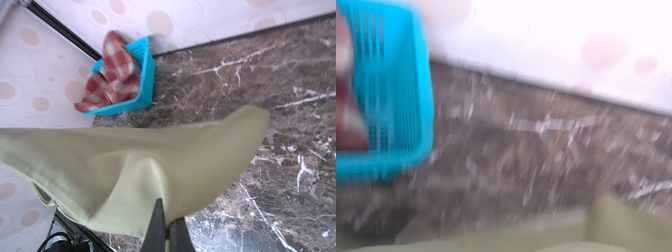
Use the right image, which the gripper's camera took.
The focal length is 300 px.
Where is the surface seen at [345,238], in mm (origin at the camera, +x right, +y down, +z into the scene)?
(-192, 132, 405)

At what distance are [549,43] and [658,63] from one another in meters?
0.260

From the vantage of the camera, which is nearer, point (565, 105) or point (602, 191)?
point (602, 191)

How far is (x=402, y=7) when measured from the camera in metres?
0.491

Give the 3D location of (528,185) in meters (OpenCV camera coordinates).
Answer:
(0.045, 0.096, 0.510)

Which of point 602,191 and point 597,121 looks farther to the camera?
point 597,121

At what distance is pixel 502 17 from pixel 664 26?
1.049 feet

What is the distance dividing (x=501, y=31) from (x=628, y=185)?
1.232ft

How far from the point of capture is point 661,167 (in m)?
0.621

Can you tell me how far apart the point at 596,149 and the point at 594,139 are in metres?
0.022

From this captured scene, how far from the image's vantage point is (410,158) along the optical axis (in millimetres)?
369

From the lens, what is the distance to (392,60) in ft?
1.785

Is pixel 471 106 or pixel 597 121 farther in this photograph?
pixel 597 121

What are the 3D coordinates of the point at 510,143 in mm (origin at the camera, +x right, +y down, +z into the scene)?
(16, 31, 547)

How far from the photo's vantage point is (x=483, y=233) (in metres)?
0.429

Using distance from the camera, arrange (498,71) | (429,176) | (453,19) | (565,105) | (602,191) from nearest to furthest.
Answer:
1. (429,176)
2. (602,191)
3. (453,19)
4. (565,105)
5. (498,71)

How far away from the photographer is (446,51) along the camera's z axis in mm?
634

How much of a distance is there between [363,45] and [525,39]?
0.281 metres

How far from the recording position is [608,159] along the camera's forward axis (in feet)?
1.944

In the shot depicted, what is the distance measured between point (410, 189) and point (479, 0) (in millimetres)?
317

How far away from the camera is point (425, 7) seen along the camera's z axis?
22.21 inches

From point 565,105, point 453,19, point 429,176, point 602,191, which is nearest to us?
point 429,176

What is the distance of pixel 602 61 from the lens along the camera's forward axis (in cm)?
64.9
